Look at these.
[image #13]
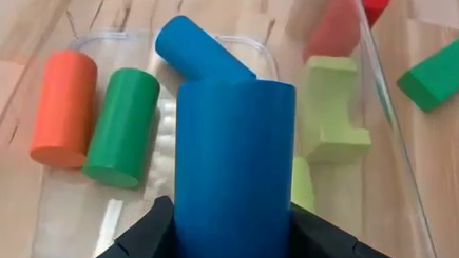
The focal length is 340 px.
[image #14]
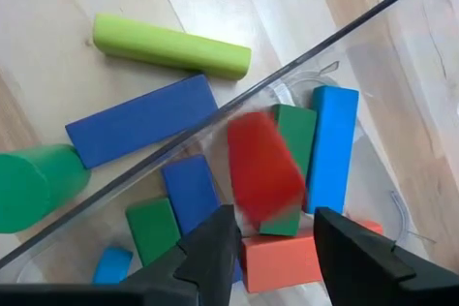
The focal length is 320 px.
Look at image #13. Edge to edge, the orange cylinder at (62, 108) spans 3.0 centimetres.
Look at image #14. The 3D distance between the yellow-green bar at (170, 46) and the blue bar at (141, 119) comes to 3.9 centimetres.
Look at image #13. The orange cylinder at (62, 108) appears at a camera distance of 18.0 centimetres.
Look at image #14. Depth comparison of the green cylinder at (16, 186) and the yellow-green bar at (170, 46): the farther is the yellow-green bar.
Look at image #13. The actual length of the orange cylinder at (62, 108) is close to 6.7 centimetres.
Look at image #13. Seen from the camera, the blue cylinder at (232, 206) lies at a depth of 7.6 centimetres.
